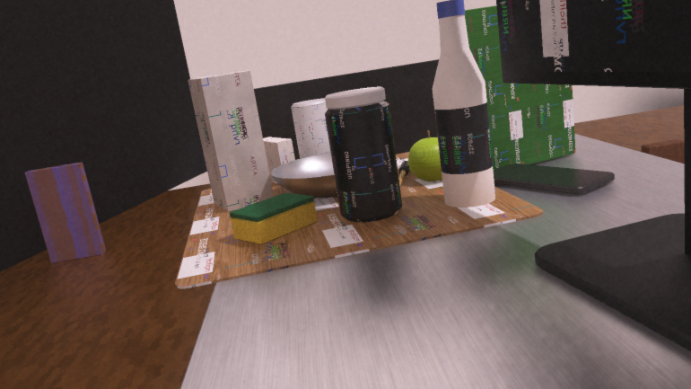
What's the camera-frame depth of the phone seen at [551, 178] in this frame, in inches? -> 28.3 inches
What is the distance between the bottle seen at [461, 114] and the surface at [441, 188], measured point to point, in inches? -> 6.0 inches
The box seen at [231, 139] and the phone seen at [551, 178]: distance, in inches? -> 16.8 inches
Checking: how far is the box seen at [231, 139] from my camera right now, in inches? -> 32.3 inches
